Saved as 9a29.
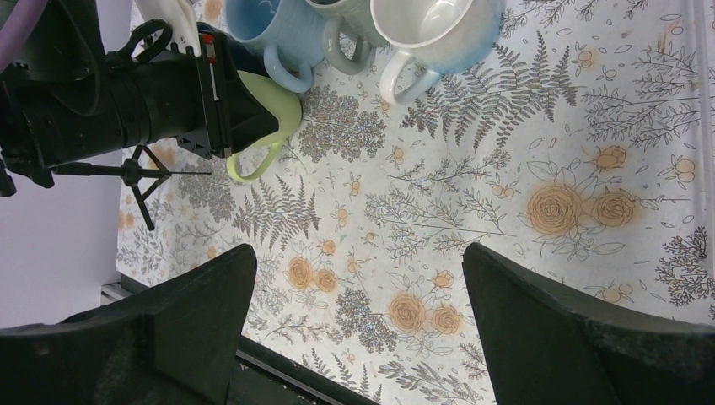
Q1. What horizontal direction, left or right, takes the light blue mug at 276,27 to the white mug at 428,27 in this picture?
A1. Right.

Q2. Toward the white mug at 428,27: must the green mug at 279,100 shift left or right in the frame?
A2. Right.

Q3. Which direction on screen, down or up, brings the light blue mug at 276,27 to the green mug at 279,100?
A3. Down.

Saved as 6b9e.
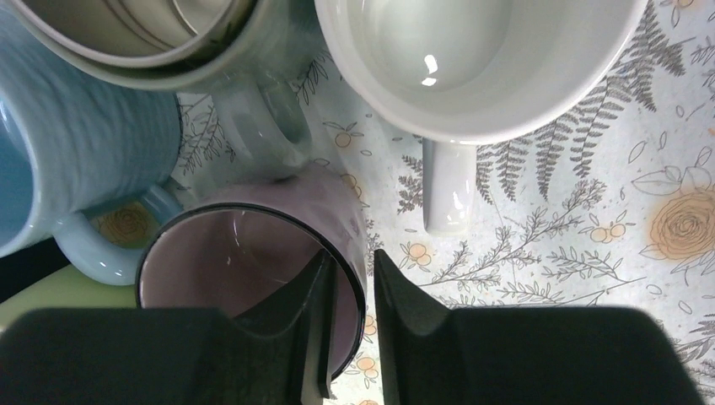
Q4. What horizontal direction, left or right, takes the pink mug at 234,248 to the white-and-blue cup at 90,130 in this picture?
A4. Left.

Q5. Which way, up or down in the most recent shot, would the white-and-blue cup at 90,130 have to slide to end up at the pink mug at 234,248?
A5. Down.

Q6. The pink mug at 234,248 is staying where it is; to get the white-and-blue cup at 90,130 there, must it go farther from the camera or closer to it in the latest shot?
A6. Farther.

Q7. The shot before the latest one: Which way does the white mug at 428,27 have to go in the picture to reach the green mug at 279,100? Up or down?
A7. Down.

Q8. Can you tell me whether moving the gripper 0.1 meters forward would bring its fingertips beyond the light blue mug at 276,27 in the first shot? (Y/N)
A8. N.

